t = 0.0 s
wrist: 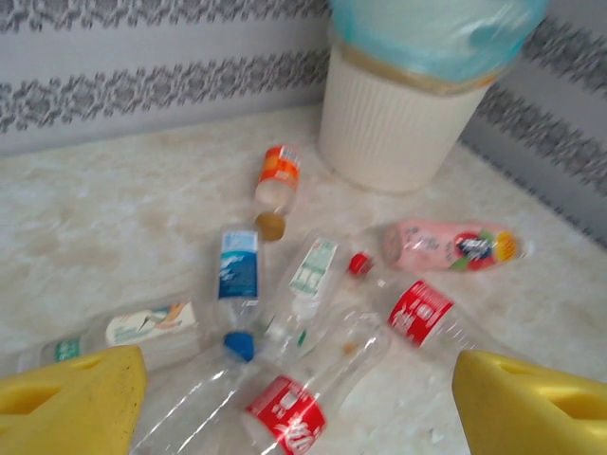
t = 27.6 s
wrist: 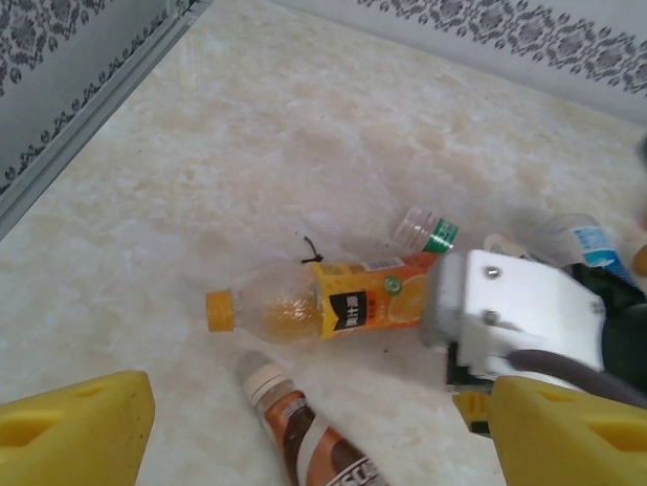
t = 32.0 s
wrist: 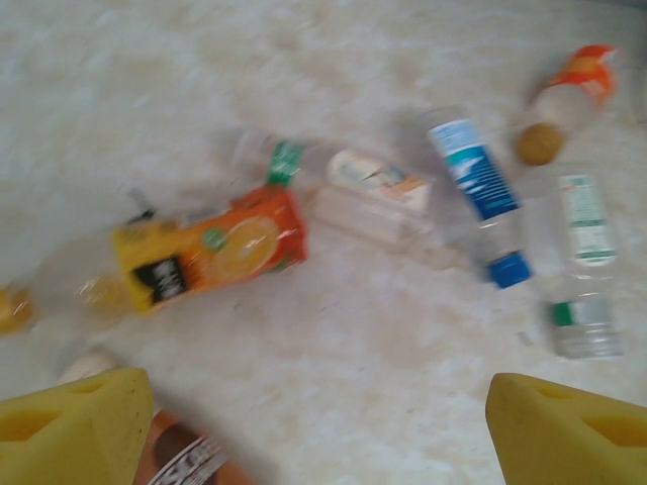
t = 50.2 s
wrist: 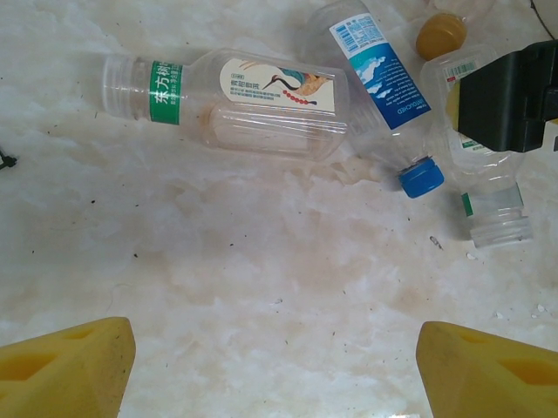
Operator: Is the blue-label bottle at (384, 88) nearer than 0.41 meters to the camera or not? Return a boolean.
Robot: true
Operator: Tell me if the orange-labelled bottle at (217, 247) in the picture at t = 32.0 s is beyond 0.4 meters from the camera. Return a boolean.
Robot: false
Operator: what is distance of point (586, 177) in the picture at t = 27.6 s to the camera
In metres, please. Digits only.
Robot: 0.54
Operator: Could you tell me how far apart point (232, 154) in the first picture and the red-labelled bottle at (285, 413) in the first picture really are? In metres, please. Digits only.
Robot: 0.44
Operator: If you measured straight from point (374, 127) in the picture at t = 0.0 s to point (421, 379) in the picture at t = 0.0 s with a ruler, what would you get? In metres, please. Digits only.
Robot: 0.34
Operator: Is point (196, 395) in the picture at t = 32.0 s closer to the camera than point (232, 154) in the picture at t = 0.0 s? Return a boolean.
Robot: true
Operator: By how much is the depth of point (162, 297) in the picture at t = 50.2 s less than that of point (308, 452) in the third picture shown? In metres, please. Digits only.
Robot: 0.04
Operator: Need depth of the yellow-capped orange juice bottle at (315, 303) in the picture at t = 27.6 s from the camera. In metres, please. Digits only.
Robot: 0.30
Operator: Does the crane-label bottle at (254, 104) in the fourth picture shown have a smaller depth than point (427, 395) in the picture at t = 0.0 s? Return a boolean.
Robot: true
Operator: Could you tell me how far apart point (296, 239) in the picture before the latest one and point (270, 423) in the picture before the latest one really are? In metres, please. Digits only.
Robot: 0.13
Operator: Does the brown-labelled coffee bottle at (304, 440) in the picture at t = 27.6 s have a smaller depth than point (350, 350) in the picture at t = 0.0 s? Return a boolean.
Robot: true
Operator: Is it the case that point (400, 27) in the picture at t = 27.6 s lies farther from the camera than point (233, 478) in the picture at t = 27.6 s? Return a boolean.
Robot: true
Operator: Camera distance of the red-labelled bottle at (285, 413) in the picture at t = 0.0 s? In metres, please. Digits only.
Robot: 0.30
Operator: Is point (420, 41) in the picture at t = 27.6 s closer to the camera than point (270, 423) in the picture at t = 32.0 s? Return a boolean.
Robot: false
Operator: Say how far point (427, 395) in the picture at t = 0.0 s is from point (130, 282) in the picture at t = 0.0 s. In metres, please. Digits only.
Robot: 0.35
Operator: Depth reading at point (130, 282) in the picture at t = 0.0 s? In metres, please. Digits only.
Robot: 0.43
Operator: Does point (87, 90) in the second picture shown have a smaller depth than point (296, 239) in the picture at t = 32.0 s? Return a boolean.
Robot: false
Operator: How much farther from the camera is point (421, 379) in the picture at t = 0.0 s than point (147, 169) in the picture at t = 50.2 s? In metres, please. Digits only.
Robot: 0.15
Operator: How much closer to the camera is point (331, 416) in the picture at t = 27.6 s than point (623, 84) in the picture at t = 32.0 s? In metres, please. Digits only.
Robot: 0.18
